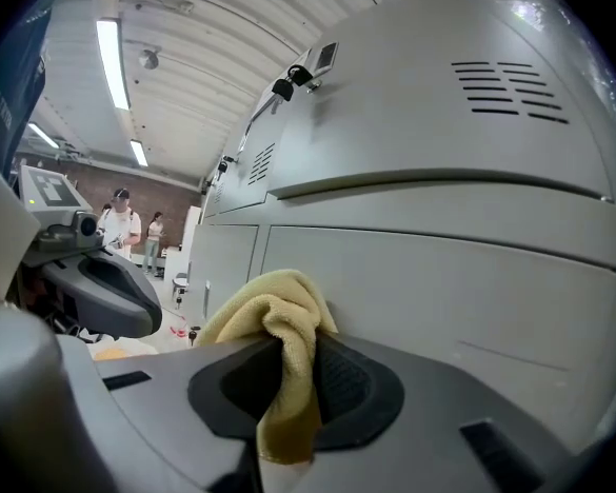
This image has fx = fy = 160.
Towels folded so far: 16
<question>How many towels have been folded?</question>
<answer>16 towels</answer>
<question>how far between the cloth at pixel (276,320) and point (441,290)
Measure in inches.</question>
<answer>about 3.6 in</answer>
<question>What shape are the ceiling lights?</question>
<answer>long and straight</answer>
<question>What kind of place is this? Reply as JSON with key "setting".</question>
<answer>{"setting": "indoor room"}</answer>
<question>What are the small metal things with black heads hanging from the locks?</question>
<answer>keys</answer>
